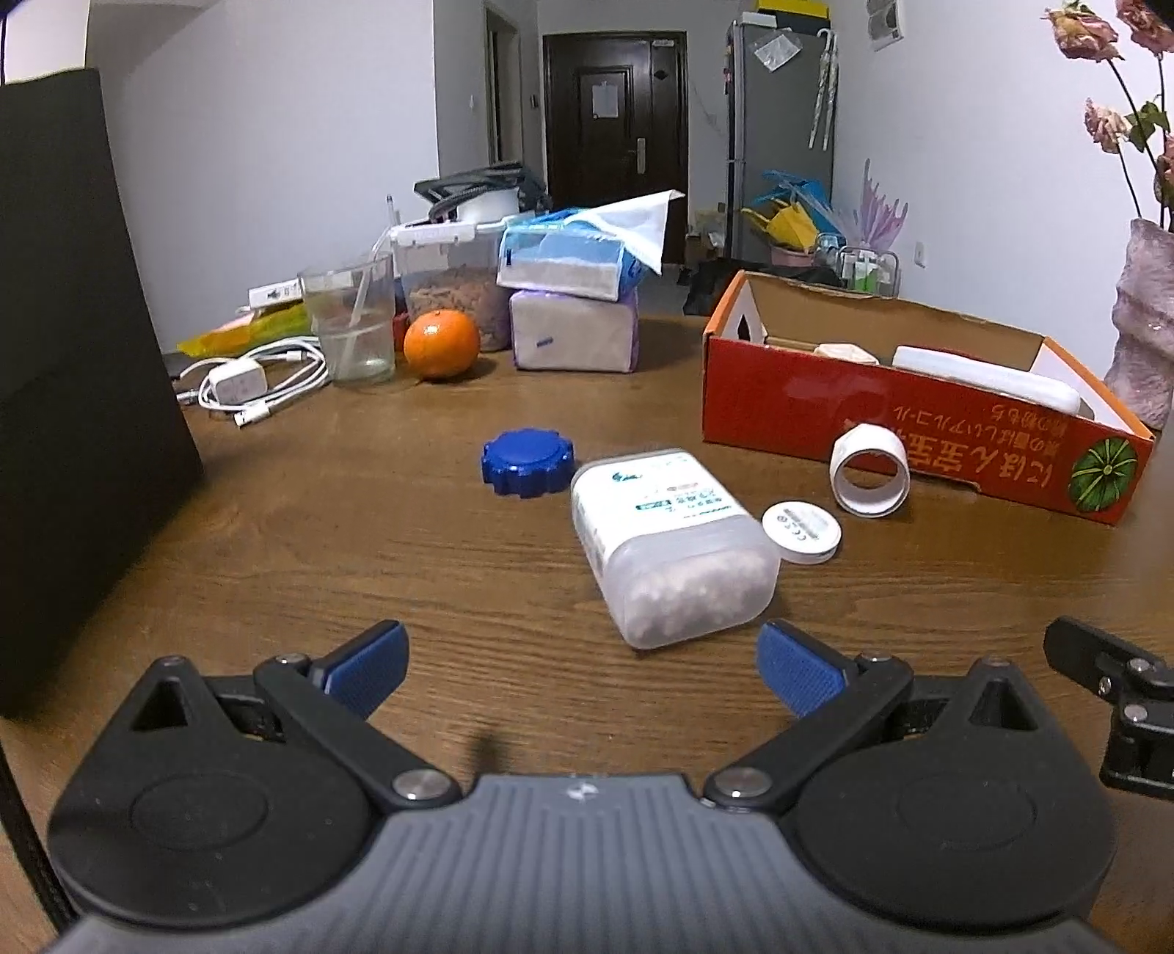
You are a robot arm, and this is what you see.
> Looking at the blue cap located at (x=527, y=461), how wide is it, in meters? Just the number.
0.051
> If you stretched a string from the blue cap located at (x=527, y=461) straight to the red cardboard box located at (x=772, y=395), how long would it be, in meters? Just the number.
0.145
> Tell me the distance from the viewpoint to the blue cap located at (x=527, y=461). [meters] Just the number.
0.291
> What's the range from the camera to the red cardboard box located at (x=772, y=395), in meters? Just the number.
0.303
